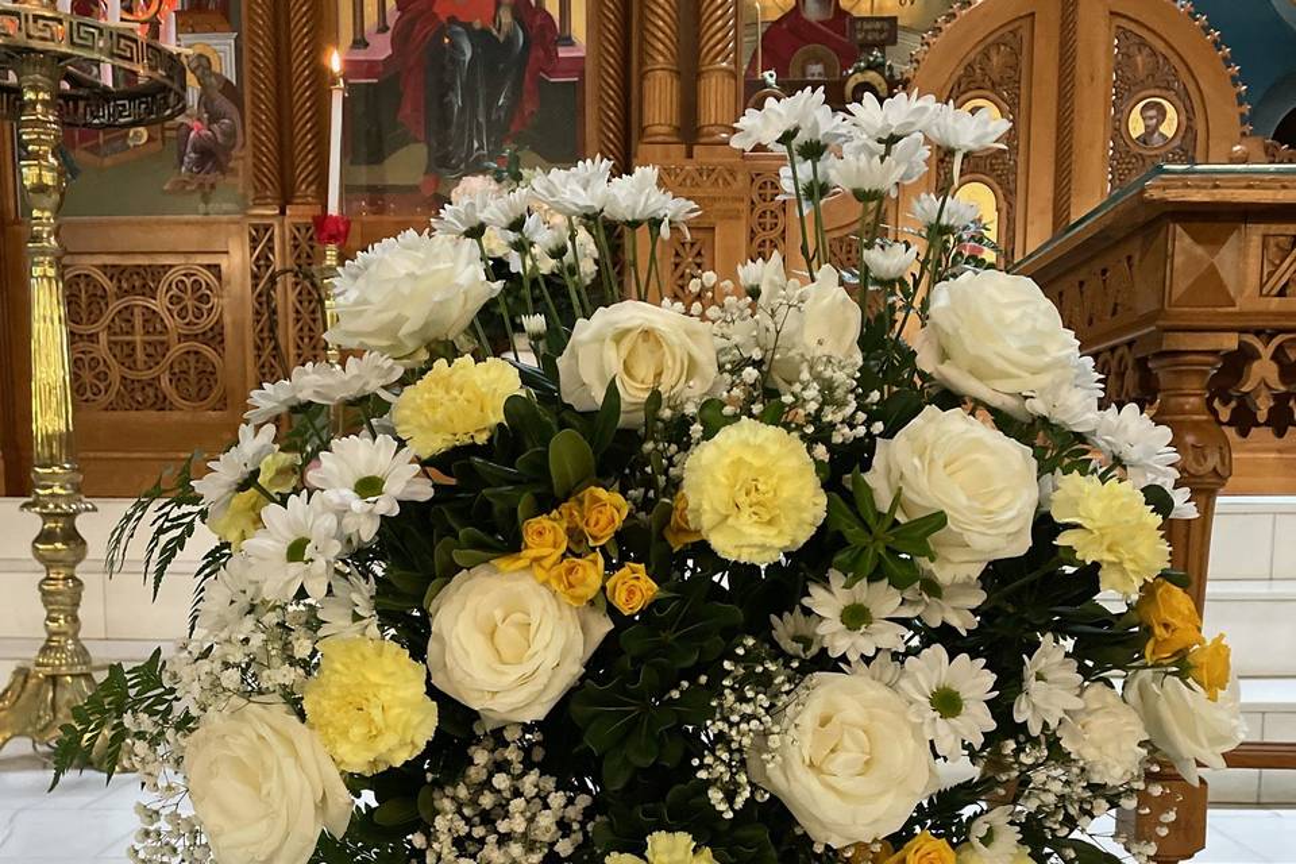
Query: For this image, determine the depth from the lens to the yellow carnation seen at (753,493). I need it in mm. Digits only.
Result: 598
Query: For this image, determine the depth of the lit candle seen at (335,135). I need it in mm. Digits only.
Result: 2053
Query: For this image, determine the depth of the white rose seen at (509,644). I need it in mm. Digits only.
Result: 595
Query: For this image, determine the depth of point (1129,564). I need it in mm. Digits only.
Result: 633
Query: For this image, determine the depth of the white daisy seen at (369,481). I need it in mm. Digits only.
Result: 630
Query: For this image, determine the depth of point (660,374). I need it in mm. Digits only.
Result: 647
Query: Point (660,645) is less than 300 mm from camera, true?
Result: no
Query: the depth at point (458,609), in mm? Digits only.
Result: 610
